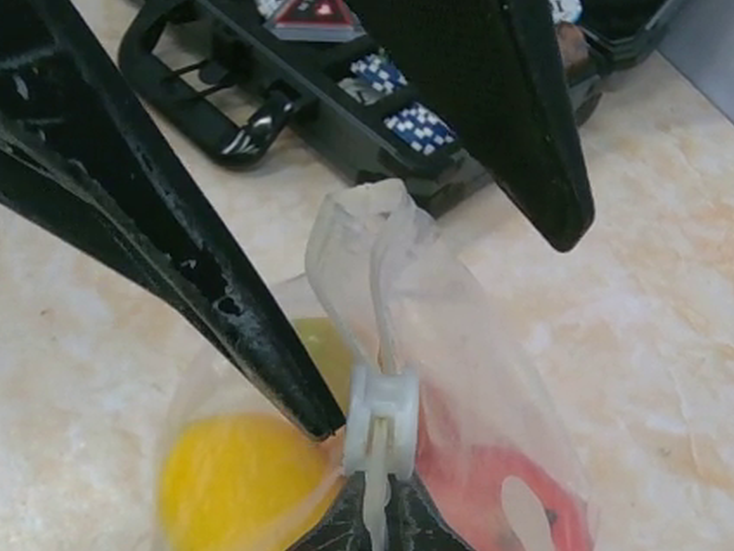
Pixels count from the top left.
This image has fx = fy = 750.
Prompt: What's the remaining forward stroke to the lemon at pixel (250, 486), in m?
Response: About 0.056 m.

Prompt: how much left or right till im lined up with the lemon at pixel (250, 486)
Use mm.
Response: Left by 49 mm.

